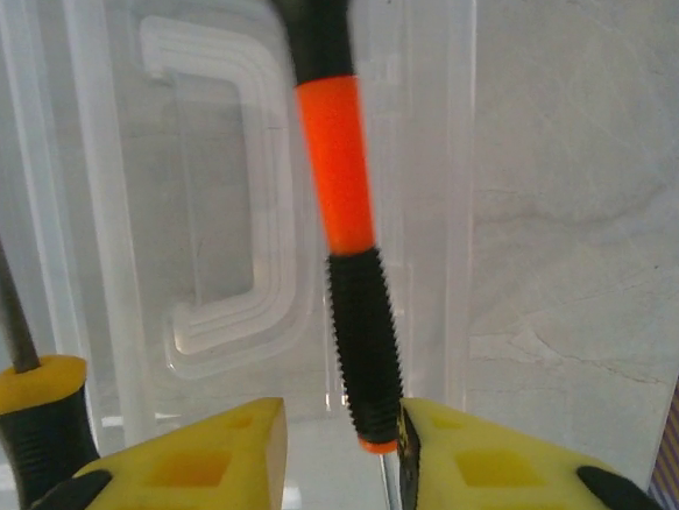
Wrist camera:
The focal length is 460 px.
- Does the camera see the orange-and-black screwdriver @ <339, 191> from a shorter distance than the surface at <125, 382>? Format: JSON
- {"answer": true}
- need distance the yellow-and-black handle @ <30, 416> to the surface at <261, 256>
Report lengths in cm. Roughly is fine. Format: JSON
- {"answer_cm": 13}
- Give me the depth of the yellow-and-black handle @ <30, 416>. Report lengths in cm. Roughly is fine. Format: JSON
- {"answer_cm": 8}
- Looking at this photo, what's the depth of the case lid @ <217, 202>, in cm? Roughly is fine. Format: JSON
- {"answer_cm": 19}
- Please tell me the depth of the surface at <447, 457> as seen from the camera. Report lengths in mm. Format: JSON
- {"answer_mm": 67}
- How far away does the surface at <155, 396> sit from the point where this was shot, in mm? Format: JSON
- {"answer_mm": 203}
